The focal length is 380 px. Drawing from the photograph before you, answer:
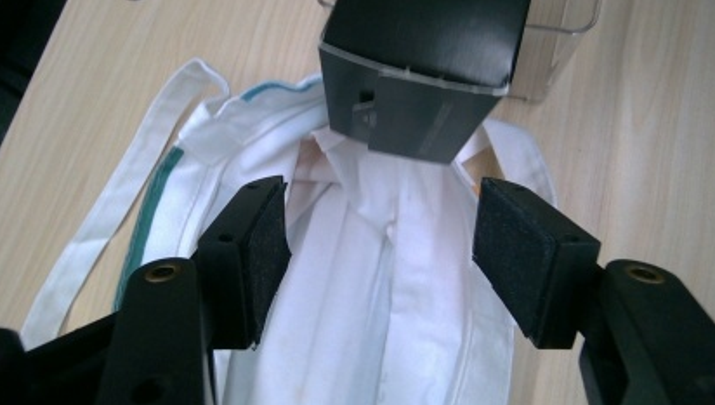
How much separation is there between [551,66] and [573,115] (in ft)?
0.131

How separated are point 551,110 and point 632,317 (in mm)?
234

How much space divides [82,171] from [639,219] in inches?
17.25

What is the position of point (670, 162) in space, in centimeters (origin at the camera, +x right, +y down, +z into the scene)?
(19.8, -2.5, 23.7)

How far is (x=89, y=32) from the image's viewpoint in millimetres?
376

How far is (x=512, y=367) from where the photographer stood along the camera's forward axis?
0.229 meters

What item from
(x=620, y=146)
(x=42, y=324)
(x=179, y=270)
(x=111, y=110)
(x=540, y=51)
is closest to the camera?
(x=179, y=270)

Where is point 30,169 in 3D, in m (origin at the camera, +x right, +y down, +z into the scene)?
(-0.307, -0.031, 0.350)

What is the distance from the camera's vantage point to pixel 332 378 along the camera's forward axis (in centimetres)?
24.7

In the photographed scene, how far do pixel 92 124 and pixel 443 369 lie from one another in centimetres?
36.4

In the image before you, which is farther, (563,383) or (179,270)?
(563,383)

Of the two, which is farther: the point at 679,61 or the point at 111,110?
the point at 111,110

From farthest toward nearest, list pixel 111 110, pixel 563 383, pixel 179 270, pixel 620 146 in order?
pixel 111 110, pixel 620 146, pixel 563 383, pixel 179 270

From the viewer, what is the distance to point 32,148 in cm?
35.6

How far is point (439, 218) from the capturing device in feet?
0.726

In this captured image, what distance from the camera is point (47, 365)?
0.200 feet

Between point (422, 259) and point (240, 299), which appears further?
point (422, 259)

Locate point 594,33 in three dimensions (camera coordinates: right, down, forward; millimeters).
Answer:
(168, -120, 266)

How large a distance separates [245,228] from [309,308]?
192 mm

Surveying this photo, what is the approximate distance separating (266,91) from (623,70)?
239 millimetres

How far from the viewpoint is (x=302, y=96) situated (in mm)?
215

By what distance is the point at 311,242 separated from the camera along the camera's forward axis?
0.271 metres

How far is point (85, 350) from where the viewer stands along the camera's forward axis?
6.6cm
